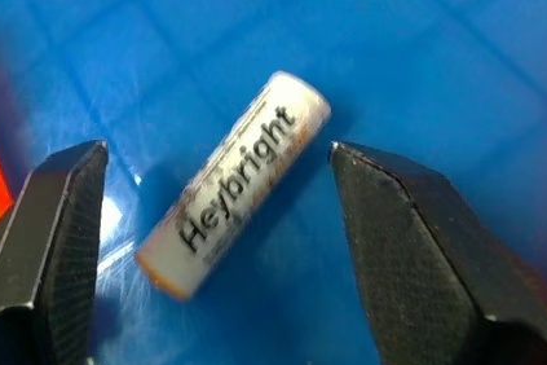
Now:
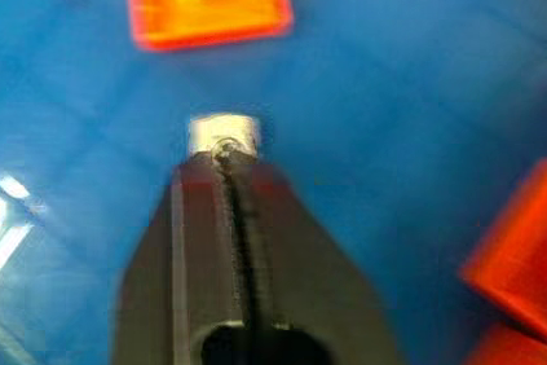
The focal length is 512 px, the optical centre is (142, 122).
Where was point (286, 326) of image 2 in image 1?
on the gripper
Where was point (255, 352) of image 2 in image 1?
on the gripper
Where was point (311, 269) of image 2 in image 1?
on the gripper
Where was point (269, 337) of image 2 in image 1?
on the gripper
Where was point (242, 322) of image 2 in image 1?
on the gripper
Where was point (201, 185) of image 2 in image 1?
on the gripper
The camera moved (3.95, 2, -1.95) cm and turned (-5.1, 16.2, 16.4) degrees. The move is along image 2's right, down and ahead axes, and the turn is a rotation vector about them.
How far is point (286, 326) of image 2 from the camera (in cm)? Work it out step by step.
Match in image 1: it moves with the camera, so can't triangulate
Estimated depth ≈ 5.8 cm
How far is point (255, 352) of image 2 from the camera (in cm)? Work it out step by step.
Match in image 1: it moves with the camera, so can't triangulate
Estimated depth ≈ 6.3 cm
